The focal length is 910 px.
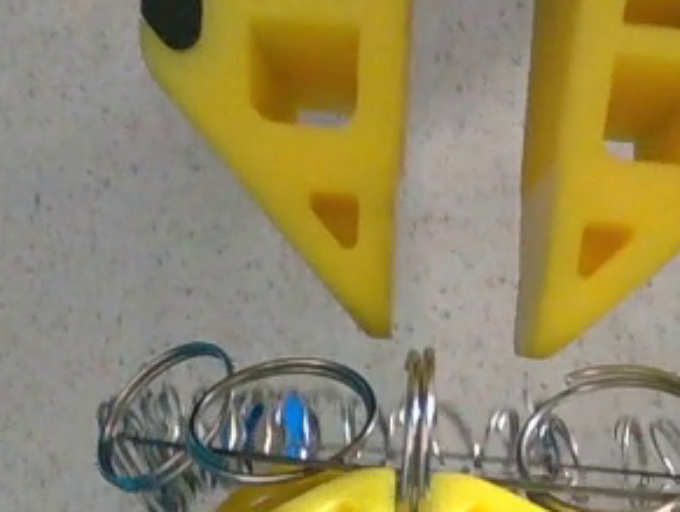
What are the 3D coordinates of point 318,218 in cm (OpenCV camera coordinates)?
(-0.2, -0.4, 9.2)

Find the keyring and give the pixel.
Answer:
[634, 447]

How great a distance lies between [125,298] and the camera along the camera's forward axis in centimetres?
44.6

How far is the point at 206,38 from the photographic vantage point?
8.7 centimetres

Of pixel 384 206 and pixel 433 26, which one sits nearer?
pixel 384 206

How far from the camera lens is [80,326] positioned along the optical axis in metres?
0.45

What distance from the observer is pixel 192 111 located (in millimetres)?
89

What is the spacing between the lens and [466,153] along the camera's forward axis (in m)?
0.39

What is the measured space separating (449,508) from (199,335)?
1.143ft

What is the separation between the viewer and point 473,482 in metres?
0.09

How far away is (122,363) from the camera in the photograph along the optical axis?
17.19 inches

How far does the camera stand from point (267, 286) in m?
0.41

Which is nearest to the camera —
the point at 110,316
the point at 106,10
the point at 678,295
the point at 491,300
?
the point at 678,295

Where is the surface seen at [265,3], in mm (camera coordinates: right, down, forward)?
(-7, -24, 86)

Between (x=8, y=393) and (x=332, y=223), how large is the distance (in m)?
0.41

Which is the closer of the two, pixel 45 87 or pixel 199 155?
pixel 199 155

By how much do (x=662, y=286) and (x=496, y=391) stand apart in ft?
0.25

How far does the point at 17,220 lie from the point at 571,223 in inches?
17.57
